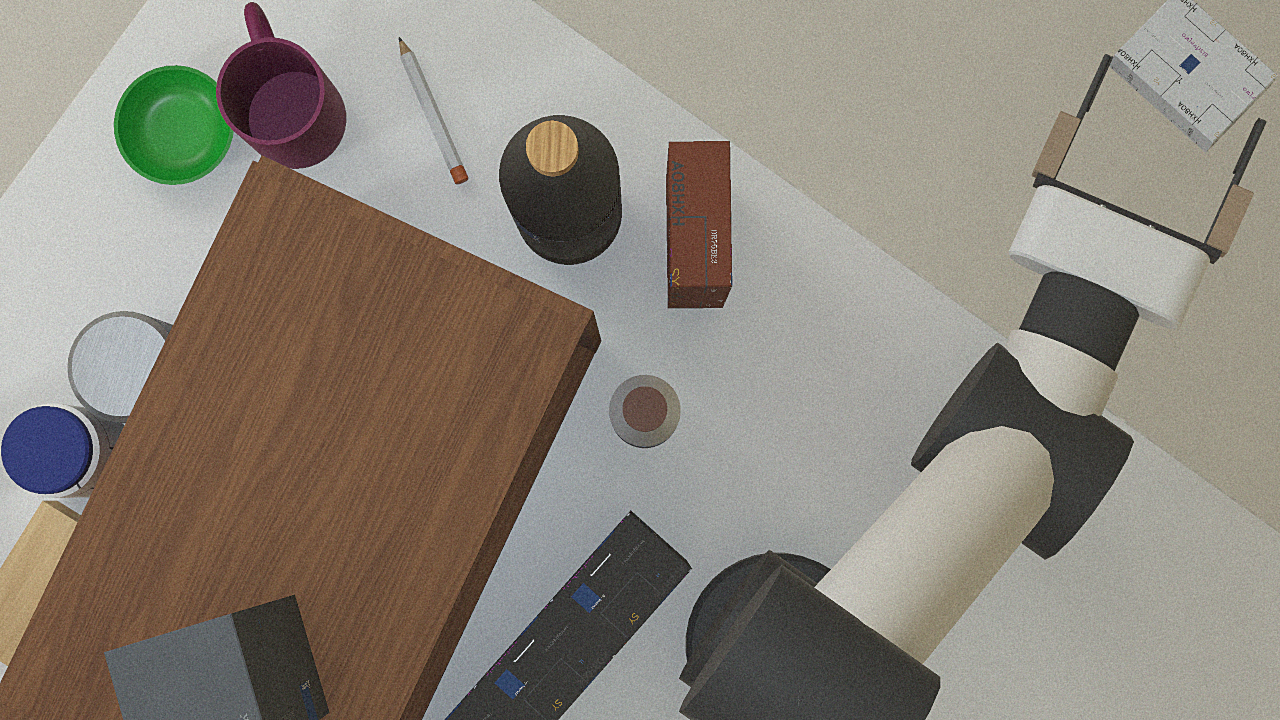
Any idea how wide the bowl at (171, 125) is in centimetres? Round it. Say it as you would aloud.
Answer:
seven centimetres
What's the camera's distance to the bowl at (171, 125) in centimetres? Round it. Say it as you would aloud.
Answer:
one hundred fifty-eight centimetres
Next, the distance between the bottle at (562, 188) and the bowl at (171, 125). Measure in centimetres. Round it. Say it as you would aloud.
Answer:
thirty-eight centimetres
